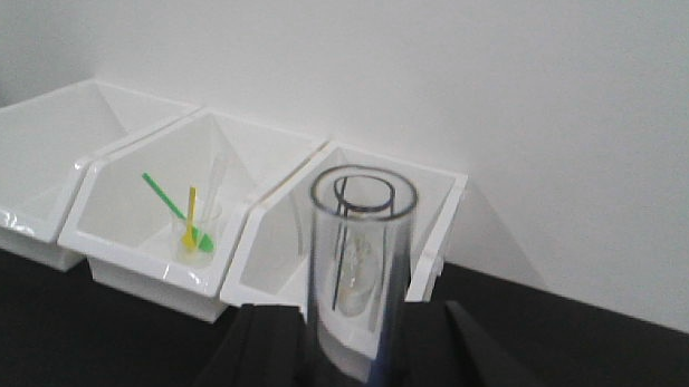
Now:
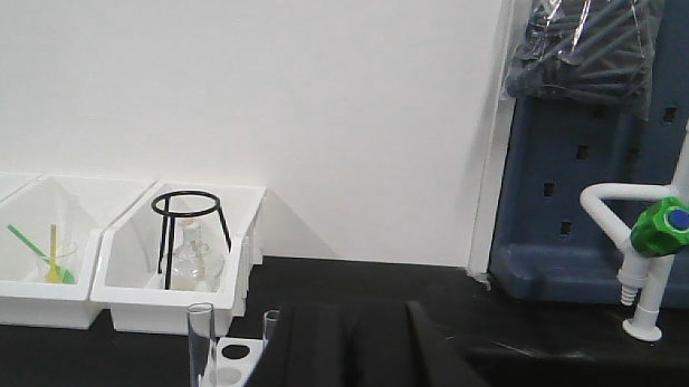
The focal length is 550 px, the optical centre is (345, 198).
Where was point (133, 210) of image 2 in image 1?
[294, 180]
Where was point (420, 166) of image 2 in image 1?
out of view
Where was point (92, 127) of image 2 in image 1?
[264, 60]
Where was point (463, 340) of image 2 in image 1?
out of view
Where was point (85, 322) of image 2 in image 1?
[211, 315]
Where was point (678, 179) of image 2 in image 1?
out of view
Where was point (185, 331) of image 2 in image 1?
hidden
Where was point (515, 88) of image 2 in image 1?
out of view
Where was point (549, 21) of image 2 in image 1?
out of view
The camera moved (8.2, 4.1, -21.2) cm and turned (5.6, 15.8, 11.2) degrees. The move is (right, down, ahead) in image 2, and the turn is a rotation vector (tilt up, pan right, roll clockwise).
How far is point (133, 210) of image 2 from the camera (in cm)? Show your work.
In image 1: (294, 180)
Lens distortion: small
Corrected for the turn = (294, 180) rotated by (-5.6, -15.8, -11.2) degrees = (136, 261)
Shift in y = 261 − 210 = 51 px
Pixels from centre = 261 − 198 = 63 px
Depth = (focal length × move down − pixels from centre × move ahead) ÷ shift = (550 × 4.1 − 63 × (-21.2)) ÷ 51 = (2255 − (-1335.6)) ÷ 51 = 3590.6 ÷ 51 = 70.4 cm
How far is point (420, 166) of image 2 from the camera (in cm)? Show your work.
In image 1: out of view, so can't triangulate
Depth by eye ≈ 79.9 cm
